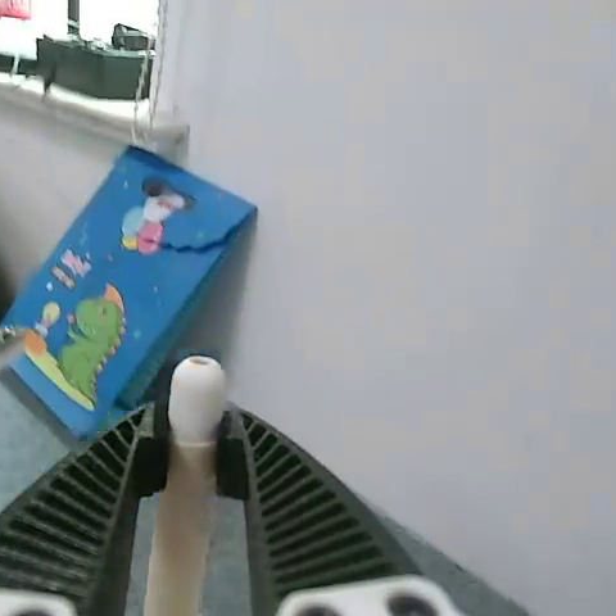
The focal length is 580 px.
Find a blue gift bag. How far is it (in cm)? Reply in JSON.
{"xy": [116, 291], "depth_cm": 59.3}
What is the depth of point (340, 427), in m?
0.523
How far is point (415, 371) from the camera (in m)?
0.466
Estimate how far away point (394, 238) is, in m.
0.462
